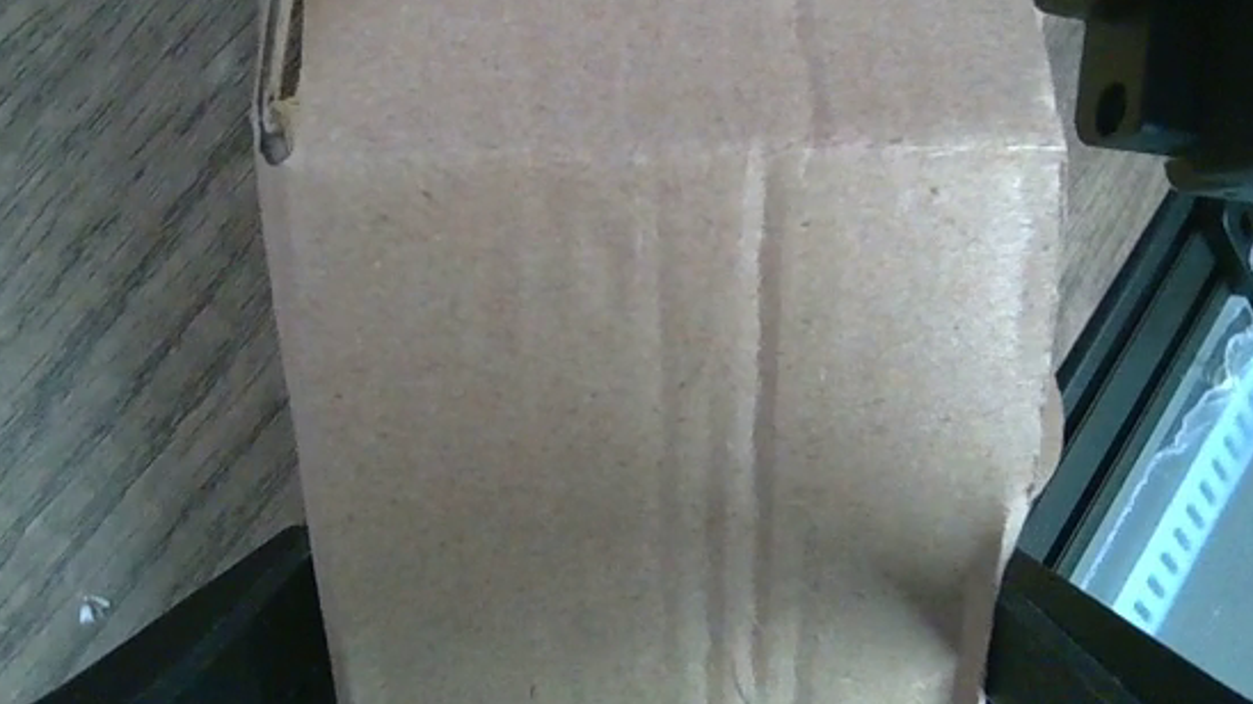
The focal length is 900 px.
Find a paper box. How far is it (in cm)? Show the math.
Location: (661, 133)
Endpoints: (268, 242), (1055, 242)
Span in the image = 1055 - 268 = 787 px
Real span ~ 5.7 cm
Distance = focal length * real span / span in the image = 900 * 5.7 / 787 = 6.5 cm
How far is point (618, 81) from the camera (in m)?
0.063
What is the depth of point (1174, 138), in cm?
12.3
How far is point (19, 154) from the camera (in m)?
0.146
